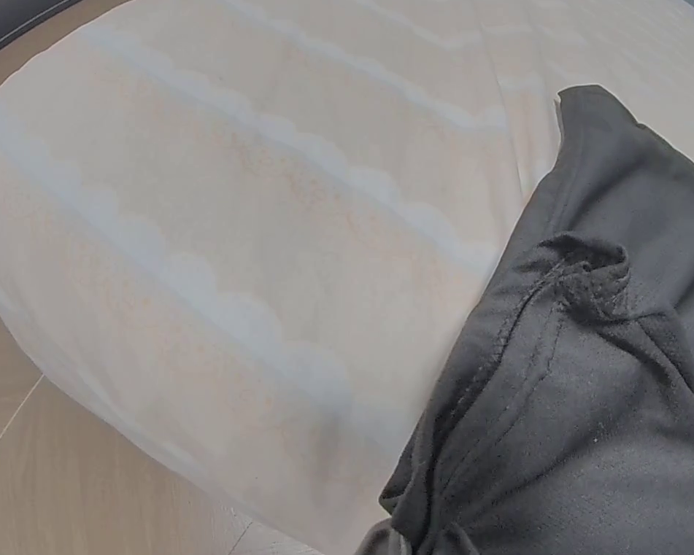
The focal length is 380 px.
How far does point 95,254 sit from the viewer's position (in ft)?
0.46

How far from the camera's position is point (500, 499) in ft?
0.33

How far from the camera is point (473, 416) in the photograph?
102mm

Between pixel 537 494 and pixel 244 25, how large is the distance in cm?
28.1

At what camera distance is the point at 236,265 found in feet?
0.45

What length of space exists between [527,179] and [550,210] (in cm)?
2.7

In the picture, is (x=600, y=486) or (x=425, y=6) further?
(x=425, y=6)

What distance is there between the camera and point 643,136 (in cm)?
19.0

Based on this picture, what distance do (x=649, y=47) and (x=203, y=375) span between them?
552 mm

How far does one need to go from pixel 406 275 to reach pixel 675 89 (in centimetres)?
39.5

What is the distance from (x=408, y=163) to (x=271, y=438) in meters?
0.13

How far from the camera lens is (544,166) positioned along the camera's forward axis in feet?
0.59

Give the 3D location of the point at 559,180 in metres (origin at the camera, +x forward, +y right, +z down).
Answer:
(0.165, 0.100, -0.050)

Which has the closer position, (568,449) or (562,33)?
(568,449)

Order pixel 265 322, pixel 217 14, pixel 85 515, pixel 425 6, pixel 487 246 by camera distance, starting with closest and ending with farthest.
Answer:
pixel 265 322 → pixel 487 246 → pixel 217 14 → pixel 425 6 → pixel 85 515

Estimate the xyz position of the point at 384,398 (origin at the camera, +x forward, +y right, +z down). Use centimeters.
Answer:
(11.8, 1.1, 3.9)

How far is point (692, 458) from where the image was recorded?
100 millimetres

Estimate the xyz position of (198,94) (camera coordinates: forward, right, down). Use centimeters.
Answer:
(17.9, -7.5, -9.1)

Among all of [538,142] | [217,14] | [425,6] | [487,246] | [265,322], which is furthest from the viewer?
[425,6]

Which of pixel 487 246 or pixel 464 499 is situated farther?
pixel 487 246

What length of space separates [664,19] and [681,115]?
1.435 feet

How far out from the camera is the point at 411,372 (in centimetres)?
12.2

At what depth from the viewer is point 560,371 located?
109 millimetres
